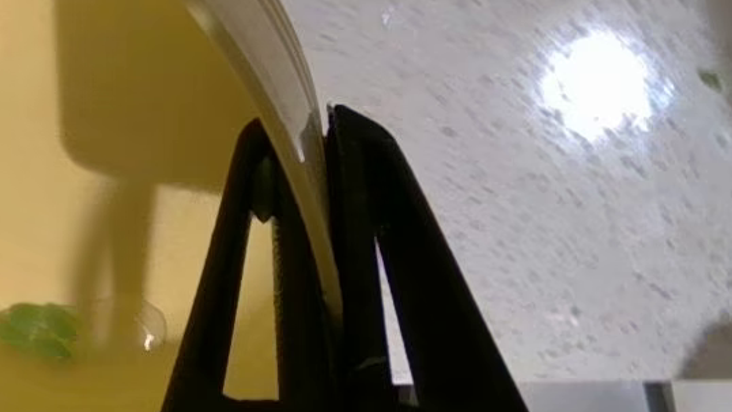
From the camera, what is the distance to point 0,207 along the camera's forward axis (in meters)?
0.180

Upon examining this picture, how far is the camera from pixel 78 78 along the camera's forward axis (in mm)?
164

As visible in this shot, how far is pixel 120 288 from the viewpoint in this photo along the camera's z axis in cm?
18.5

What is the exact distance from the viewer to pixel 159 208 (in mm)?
176

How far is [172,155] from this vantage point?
16.8 centimetres

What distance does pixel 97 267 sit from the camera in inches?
7.23

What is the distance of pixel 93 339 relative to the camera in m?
0.188

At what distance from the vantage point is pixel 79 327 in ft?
0.615
